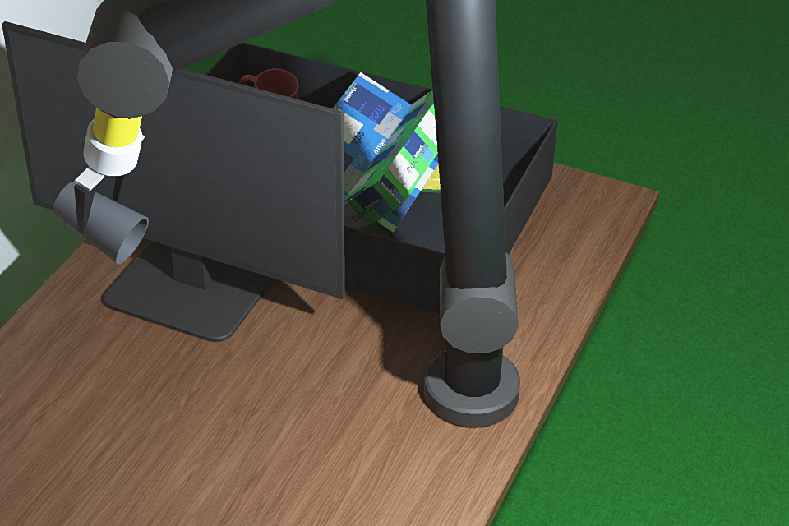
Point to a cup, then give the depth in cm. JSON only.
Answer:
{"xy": [104, 223], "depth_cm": 198.9}

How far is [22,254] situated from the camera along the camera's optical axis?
2666mm

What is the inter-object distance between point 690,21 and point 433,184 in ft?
6.799

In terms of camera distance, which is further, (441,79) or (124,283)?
(124,283)

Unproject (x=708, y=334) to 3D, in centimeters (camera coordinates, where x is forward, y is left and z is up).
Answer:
(340.3, -70.2, -15.9)

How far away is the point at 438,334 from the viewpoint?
231.9cm

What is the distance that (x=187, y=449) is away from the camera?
7.004 ft

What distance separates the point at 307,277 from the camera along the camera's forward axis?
2245 mm

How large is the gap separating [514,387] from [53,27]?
1007 mm

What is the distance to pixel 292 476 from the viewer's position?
210.0 cm

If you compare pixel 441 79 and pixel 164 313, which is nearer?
pixel 441 79

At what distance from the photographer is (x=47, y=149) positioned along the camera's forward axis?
2308 mm

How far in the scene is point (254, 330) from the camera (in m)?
2.319

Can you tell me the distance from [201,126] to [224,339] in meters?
0.343

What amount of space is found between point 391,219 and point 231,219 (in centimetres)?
29.0

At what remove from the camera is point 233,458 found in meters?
2.123

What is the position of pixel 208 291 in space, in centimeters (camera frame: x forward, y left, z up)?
(237.1, 29.0, -4.4)

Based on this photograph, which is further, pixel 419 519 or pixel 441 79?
pixel 419 519
